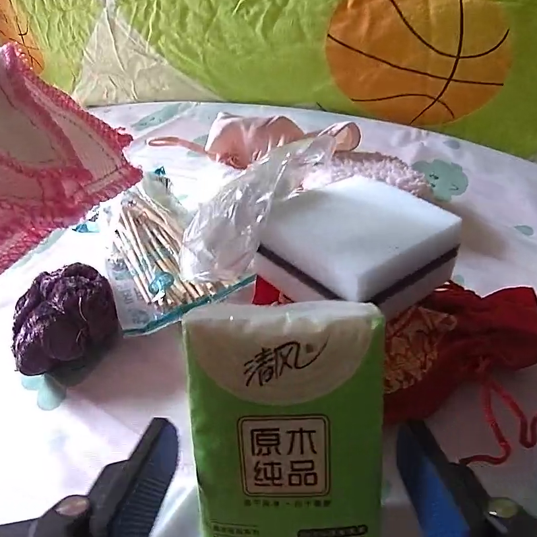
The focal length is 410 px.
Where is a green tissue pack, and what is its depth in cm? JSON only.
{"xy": [285, 384], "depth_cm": 9.1}
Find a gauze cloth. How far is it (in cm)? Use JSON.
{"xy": [14, 170], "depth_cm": 11.0}
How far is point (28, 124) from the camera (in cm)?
11.9
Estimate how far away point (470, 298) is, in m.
0.147
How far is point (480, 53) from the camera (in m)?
0.231
